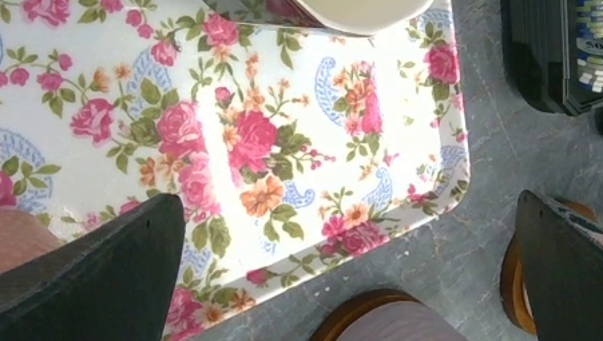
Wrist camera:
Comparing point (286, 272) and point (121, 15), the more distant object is point (286, 272).
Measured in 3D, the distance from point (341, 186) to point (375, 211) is 3 cm.
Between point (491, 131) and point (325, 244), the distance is 15 cm.
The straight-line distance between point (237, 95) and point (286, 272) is 10 cm.
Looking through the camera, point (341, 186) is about 34 cm away.
